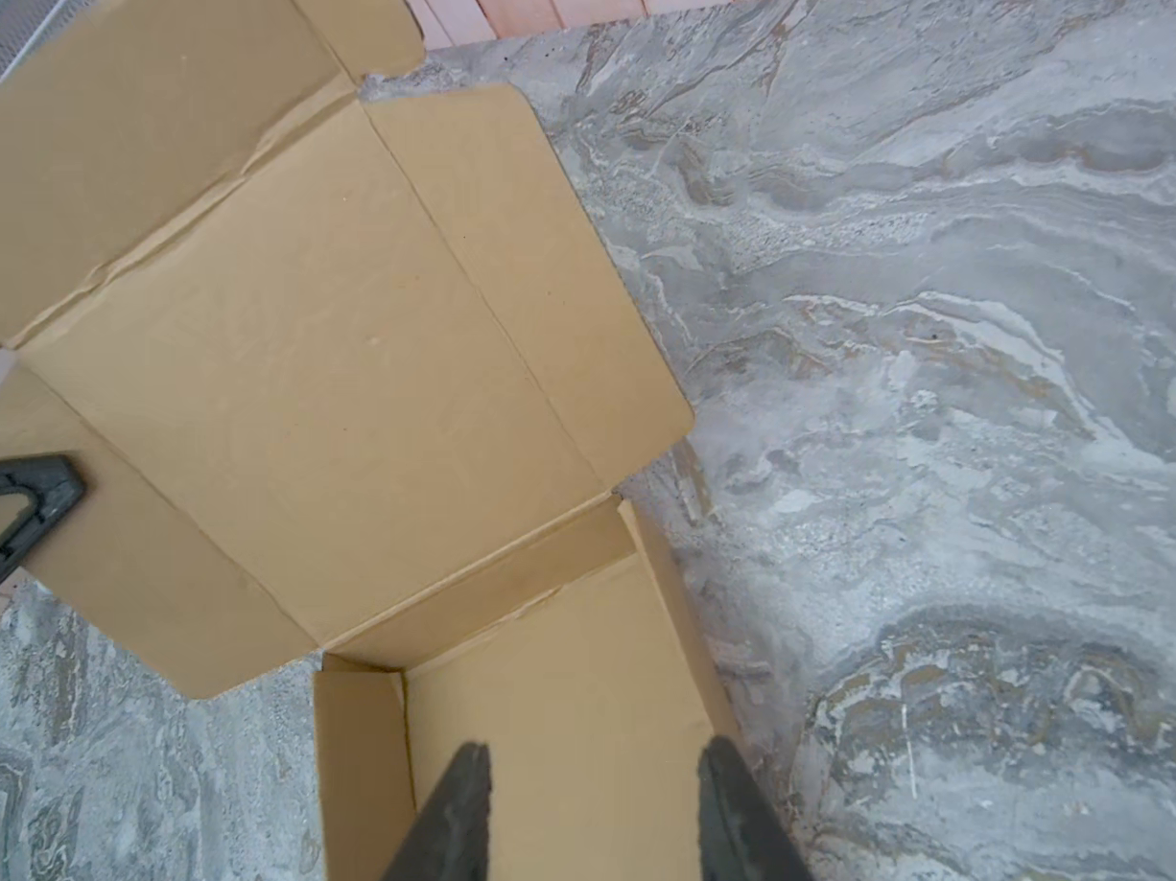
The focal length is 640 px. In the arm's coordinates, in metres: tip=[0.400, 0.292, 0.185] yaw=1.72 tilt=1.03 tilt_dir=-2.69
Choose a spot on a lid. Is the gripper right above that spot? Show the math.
Lid: at (313, 344)
Spot straight below the gripper: (814, 787)
Gap right in the picture: about -0.111 m
Gap up in the picture: about 0.114 m
Picture right, in the arm's axes = (cos(yaw), sin(yaw)) = (cos(1.72), sin(1.72)) = (-0.149, 0.989)
Picture up, in the arm's axes = (-sin(yaw), cos(yaw)) = (-0.989, -0.149)
Move = gap right * picture right + gap up * picture up = -0.111 * (-0.149, 0.989) + 0.114 * (-0.989, -0.149) = (-0.096, -0.127) m
New position = tip + move = (0.400, 0.292) + (-0.096, -0.127) = (0.304, 0.165) m
Length of the move = sqrt((-0.096)^2 + (-0.127)^2) = 0.159 m
Lined up (within 0.02 m)? 0.159 >= 0.02, so no
